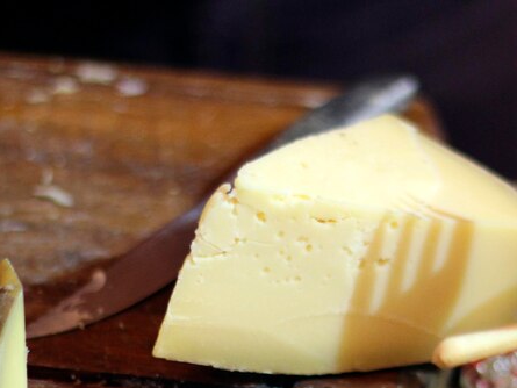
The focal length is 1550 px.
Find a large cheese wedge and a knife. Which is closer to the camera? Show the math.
Large cheese wedge: pixel (353, 258), depth ≈ 66.1 cm
Knife: pixel (179, 232), depth ≈ 74.1 cm
Compare the depths: 66.1 < 74.1
Answer: large cheese wedge
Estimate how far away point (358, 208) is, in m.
0.658
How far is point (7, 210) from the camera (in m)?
0.791
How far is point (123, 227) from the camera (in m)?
0.783
